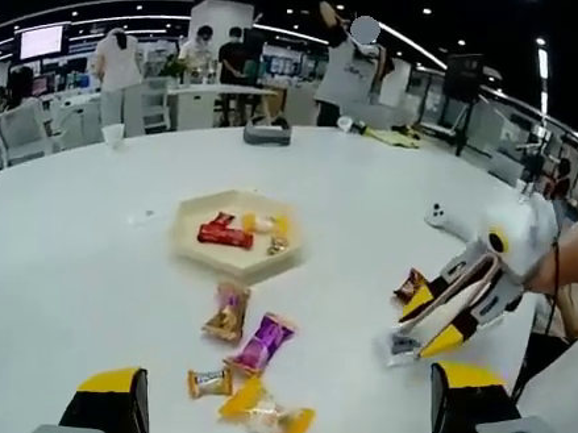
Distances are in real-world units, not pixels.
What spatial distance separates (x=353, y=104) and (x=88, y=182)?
148.2 cm

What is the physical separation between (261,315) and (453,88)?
7.083 ft

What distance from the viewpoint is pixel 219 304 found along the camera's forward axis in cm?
31.1

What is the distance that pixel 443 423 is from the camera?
5.8 cm

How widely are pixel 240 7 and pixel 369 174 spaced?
567.2 cm

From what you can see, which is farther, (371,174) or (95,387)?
(371,174)

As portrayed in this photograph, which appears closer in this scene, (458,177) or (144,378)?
(144,378)

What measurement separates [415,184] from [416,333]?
24.98 inches

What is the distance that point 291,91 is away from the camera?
15.586 ft

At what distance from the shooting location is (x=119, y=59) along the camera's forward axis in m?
1.613

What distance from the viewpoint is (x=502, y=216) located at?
21.1 cm

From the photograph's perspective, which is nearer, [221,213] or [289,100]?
[221,213]

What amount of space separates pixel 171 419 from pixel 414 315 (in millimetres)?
269

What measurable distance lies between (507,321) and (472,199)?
0.641 m

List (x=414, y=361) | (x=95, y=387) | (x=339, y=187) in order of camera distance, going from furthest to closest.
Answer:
(x=339, y=187), (x=414, y=361), (x=95, y=387)

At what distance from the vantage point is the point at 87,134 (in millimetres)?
1878

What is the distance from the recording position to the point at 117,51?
5.152 feet

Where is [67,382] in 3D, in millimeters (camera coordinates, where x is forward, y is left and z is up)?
(174, 222, -159)

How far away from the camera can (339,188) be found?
0.682m

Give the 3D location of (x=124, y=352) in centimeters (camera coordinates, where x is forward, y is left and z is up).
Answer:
(22.8, 17.1, -13.7)

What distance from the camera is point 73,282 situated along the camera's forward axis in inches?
11.33

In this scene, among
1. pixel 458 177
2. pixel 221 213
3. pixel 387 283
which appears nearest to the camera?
pixel 387 283

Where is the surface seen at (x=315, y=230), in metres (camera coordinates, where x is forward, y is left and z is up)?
(0.494, -0.047, -0.025)
